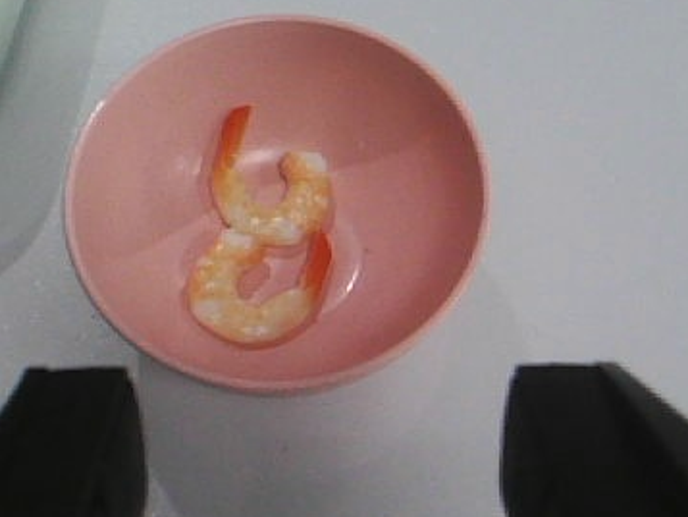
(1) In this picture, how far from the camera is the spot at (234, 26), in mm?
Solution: Its depth is about 327 millimeters.
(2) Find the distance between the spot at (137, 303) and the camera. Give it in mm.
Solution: 311 millimeters.
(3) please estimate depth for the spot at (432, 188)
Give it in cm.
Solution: It's about 32.8 centimeters away.
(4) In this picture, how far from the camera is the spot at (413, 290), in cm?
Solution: Around 31.7 centimeters.
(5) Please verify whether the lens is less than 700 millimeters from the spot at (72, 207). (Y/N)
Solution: Y
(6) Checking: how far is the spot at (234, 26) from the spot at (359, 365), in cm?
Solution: Best guess: 13.0 centimeters.
